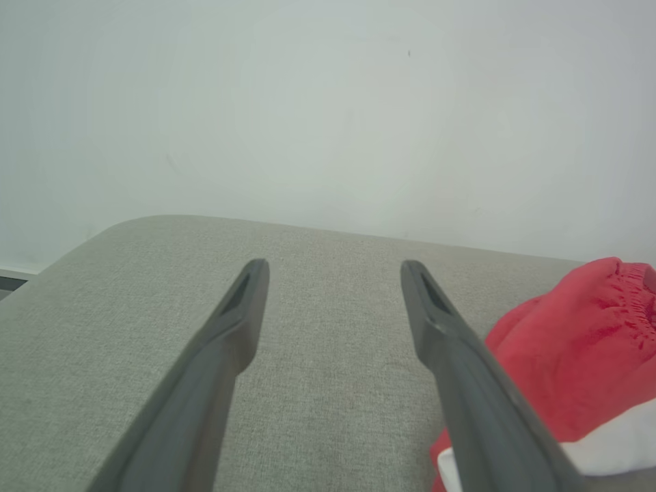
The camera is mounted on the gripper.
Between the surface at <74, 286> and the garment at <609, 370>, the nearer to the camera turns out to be the garment at <609, 370>.
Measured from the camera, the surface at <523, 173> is 60.8 cm away.
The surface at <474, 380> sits 7.1 cm from the camera.
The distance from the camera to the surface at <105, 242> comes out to 39.8 cm.
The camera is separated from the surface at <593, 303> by 28.4 cm.
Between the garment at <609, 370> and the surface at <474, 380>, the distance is 24.1 cm.
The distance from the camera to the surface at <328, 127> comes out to 59.1 cm.
